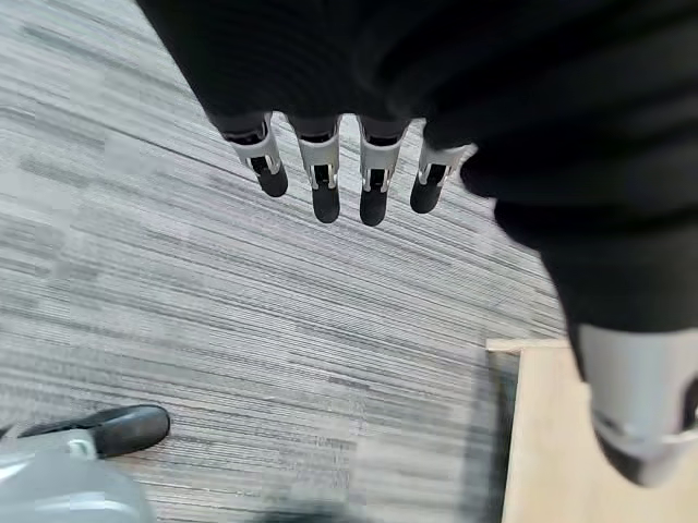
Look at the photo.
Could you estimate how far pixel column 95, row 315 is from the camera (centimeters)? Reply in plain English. It's about 48.8 cm away.
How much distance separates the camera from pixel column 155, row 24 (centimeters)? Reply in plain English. Pixel column 155, row 24 sits about 6.4 cm away.
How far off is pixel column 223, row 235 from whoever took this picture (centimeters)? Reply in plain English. 57.7 cm, roughly.
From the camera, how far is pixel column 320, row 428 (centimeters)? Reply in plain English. I'd estimate 58.4 cm.
